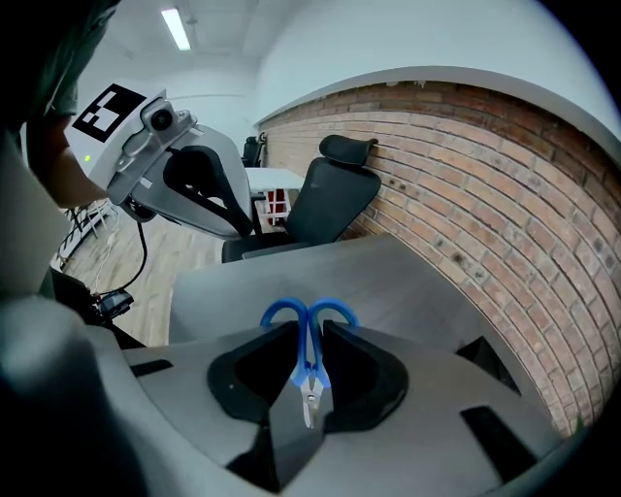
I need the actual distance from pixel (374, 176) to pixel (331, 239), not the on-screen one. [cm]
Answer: 33.9 centimeters
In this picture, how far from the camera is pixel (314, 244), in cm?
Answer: 75.8 centimeters
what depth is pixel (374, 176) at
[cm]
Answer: 55.1 centimeters
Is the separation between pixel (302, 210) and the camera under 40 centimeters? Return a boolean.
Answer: false
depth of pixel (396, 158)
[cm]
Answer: 51.8 centimeters
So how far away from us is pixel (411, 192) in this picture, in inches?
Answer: 19.7 inches
